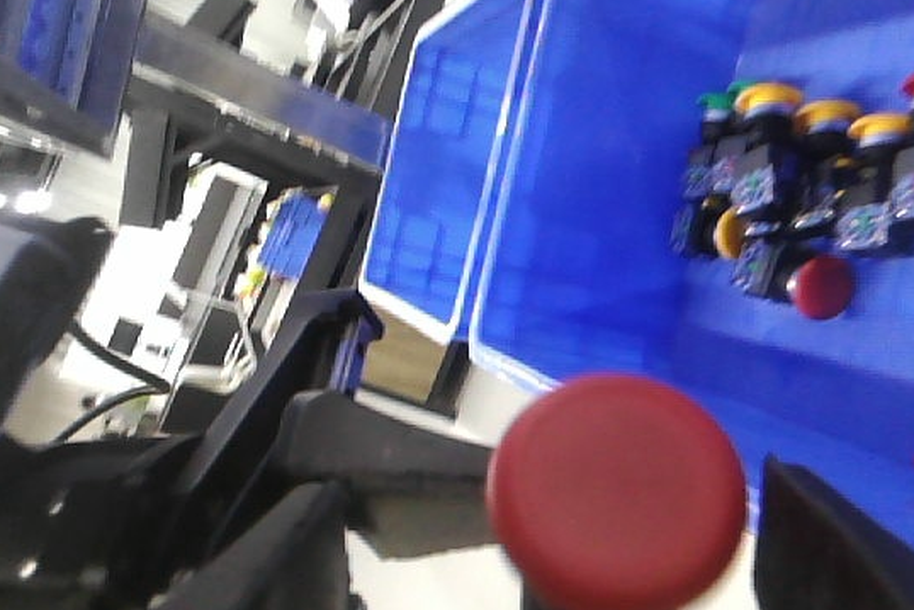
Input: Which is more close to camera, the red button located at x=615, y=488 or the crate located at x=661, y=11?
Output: the red button
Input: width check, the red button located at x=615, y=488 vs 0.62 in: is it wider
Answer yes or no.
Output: yes
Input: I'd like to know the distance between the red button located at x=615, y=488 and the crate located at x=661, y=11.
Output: 57.4 cm
